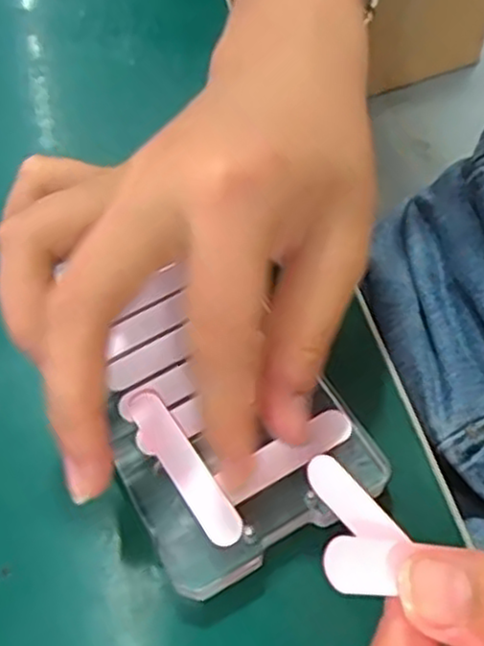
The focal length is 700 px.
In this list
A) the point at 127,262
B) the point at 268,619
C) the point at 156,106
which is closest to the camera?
the point at 127,262

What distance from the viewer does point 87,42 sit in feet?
1.048

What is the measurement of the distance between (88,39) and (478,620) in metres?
0.286

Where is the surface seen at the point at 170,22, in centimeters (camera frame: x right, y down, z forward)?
(-3.4, -14.4, 32.6)

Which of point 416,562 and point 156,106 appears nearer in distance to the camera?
point 416,562

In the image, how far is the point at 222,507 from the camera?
0.196 meters

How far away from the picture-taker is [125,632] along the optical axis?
0.626ft

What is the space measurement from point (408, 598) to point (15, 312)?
0.111 m

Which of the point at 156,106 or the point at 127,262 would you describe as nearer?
the point at 127,262

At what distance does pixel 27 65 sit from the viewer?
12.34 inches

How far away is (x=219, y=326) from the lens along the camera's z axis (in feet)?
0.550

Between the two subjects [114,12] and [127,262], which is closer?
[127,262]

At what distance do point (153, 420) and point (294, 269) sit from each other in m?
0.064

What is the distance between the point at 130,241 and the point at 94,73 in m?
0.173

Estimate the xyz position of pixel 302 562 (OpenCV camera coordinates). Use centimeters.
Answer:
(1.6, 6.5, 20.0)

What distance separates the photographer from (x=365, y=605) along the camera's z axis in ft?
0.644

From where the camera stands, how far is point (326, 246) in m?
0.190

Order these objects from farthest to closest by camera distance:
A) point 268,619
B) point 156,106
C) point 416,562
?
1. point 156,106
2. point 268,619
3. point 416,562

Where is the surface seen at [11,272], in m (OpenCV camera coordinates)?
(-0.059, -0.013, 0.175)

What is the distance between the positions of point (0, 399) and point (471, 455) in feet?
0.662

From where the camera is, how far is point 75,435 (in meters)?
0.166

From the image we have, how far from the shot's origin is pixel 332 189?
0.189 m
